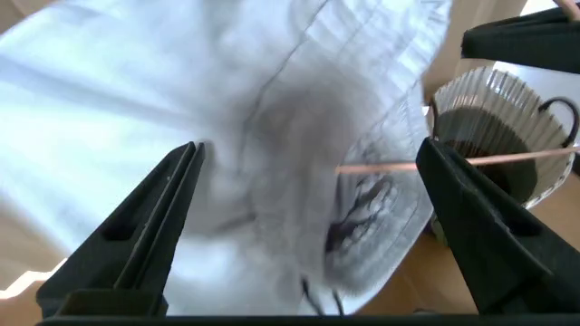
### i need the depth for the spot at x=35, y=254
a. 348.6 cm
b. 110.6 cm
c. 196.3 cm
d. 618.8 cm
b

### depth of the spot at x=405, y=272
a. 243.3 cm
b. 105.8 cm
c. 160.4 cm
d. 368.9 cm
b

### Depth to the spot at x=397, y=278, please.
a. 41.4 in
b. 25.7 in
a

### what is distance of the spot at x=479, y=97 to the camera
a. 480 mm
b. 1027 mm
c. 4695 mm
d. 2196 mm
b

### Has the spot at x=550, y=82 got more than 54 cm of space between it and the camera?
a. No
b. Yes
b

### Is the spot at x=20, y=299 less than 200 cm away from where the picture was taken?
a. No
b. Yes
b

